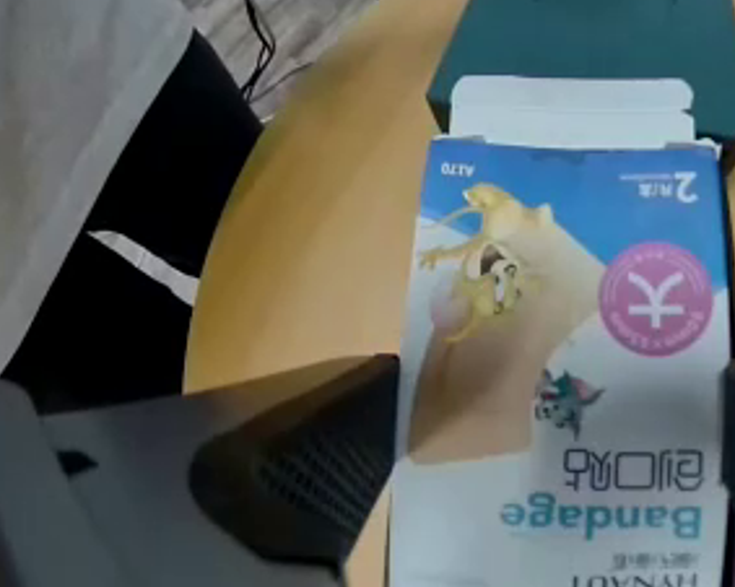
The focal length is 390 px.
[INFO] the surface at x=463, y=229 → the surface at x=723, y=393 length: 7.5 centimetres
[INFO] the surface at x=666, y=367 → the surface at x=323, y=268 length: 19.4 centimetres
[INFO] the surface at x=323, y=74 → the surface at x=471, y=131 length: 23.4 centimetres
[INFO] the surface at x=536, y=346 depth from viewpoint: 8.7 centimetres
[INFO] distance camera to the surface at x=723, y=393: 6.5 centimetres
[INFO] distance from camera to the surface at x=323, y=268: 24.2 centimetres
